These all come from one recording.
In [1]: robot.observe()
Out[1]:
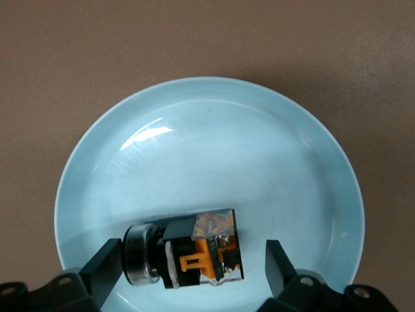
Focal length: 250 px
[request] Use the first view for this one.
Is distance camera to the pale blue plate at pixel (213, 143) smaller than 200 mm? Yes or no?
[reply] yes
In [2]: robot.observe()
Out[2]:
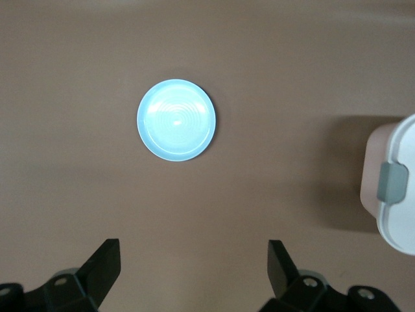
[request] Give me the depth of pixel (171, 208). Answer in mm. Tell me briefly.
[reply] Pixel (171, 208) sits about 622 mm away.
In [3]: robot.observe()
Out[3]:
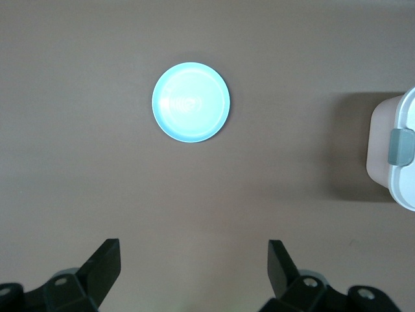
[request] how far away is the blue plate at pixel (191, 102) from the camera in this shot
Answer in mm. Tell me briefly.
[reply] 602 mm.
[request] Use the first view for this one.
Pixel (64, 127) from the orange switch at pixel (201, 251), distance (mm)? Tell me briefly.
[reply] About 115 mm apart.
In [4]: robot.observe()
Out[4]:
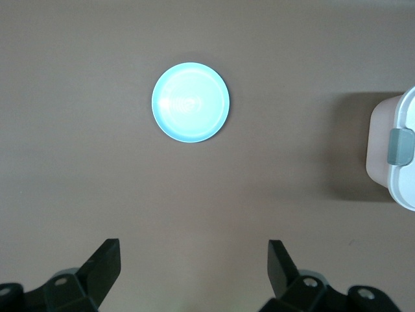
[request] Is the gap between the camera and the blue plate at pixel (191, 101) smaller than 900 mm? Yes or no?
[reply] yes
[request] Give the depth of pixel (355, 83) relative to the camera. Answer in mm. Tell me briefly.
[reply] About 573 mm.
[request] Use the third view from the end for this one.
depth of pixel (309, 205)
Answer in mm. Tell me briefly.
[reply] Roughly 574 mm.
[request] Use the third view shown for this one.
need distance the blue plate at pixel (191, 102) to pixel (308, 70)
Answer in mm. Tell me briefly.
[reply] 282 mm or so.
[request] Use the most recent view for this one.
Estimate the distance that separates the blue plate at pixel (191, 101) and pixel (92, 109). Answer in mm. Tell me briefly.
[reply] They're about 253 mm apart.
